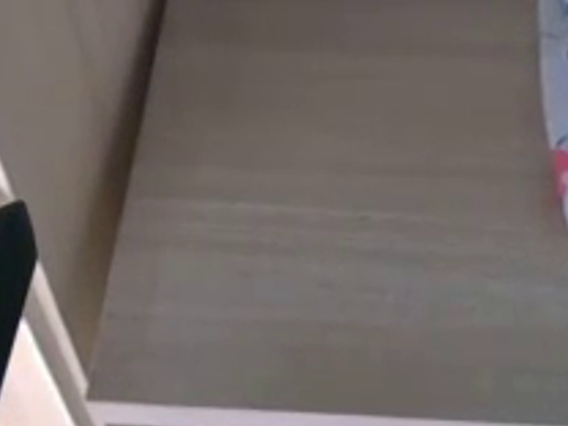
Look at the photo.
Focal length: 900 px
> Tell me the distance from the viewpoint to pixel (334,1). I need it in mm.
663 millimeters
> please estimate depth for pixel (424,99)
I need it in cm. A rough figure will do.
61 centimeters
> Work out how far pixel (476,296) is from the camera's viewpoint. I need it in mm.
515 millimeters
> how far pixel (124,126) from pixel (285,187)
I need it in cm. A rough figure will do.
13 centimeters
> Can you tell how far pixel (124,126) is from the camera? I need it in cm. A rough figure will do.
61 centimeters
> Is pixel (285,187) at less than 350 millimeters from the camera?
no
